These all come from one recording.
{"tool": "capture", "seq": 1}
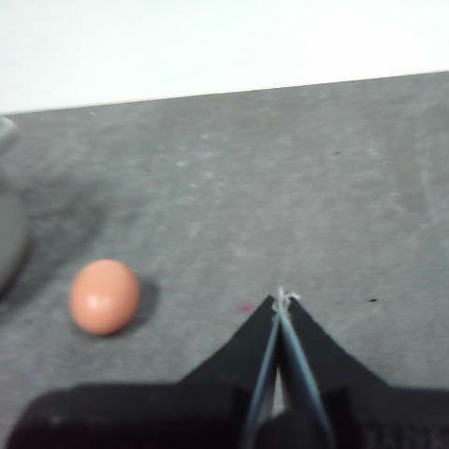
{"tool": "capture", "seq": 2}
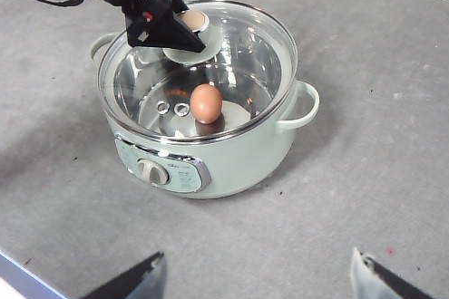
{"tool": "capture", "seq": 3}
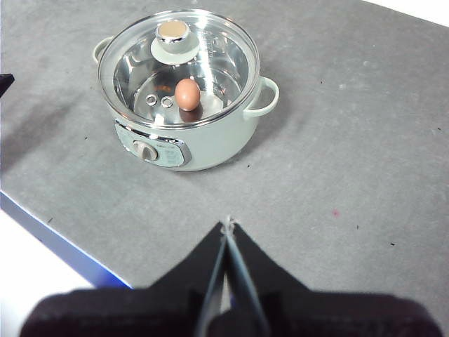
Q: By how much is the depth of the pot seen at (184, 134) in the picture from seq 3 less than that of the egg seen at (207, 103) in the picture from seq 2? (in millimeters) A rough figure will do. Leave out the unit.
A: 91
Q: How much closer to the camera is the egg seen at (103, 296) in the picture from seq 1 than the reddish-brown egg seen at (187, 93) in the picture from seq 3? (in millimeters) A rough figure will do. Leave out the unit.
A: 224
